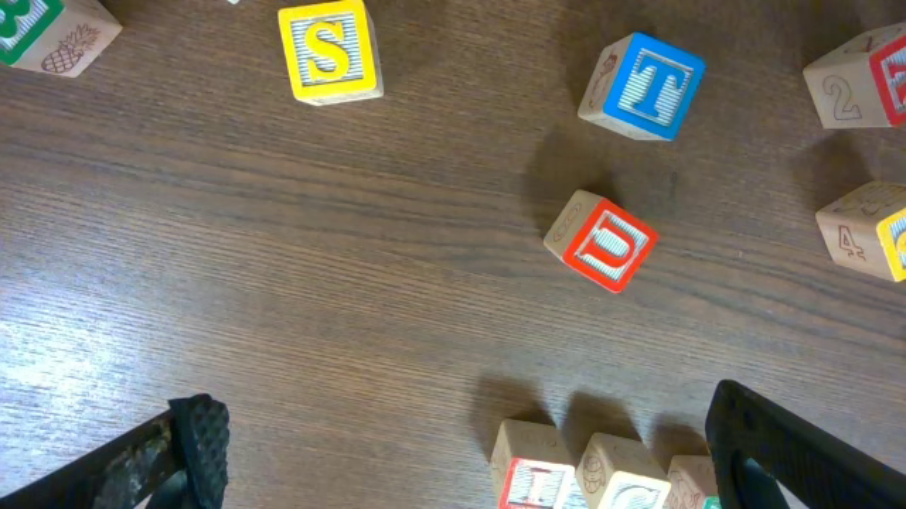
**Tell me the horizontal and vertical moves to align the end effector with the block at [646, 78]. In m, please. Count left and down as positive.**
[-0.072, -0.057]

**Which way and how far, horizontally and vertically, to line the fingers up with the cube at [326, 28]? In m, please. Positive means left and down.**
[0.044, -0.073]

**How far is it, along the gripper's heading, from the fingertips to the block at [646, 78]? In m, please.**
0.109

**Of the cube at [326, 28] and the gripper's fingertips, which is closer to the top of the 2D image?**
the cube at [326, 28]

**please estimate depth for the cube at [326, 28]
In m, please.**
0.159

